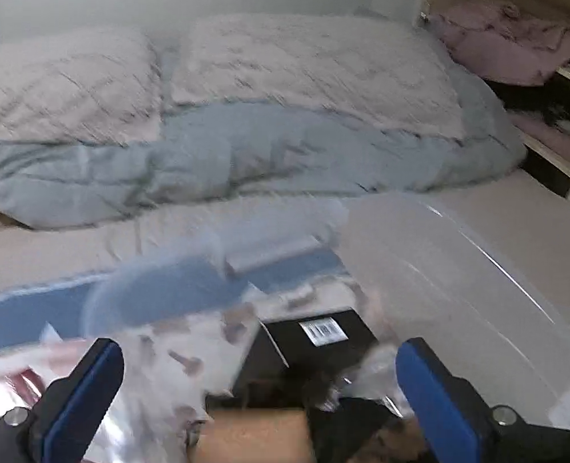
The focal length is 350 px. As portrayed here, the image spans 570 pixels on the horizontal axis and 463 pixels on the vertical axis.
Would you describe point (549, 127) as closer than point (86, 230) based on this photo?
No

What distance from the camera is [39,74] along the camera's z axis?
1.479 feet

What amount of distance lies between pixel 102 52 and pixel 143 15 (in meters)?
0.356

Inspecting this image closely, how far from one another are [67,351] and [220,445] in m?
0.216

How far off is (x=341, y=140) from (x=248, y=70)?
0.228 metres

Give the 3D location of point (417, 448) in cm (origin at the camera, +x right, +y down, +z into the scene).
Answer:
(8.0, 12.4, 16.6)

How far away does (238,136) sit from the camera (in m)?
0.587

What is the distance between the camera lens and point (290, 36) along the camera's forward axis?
0.682 m

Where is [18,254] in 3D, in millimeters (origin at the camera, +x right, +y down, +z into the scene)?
(-407, 32, 425)

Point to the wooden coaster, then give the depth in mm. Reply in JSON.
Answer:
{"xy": [252, 448], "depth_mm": 194}

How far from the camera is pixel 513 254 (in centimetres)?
59.3

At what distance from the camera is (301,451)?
0.192m

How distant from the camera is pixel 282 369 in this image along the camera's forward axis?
0.244 metres

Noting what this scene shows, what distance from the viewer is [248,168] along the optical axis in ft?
1.975

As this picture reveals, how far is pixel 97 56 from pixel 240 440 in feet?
2.030

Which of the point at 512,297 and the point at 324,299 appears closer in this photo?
the point at 324,299

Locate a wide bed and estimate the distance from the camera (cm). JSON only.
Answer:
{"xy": [546, 242], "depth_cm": 62.8}

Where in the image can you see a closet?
(541, 42)

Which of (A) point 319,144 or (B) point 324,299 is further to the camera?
(A) point 319,144

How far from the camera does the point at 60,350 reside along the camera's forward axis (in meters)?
0.301

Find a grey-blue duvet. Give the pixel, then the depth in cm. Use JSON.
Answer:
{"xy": [203, 162], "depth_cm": 56.5}
